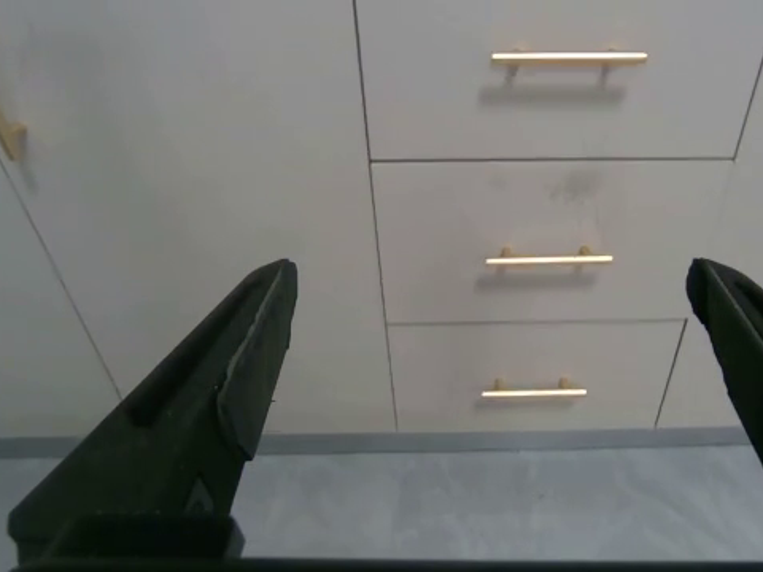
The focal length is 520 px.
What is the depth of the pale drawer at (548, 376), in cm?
78.1
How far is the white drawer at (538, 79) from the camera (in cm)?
53.5
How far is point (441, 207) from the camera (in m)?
0.607
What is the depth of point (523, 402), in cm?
81.3
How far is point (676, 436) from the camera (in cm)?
88.9
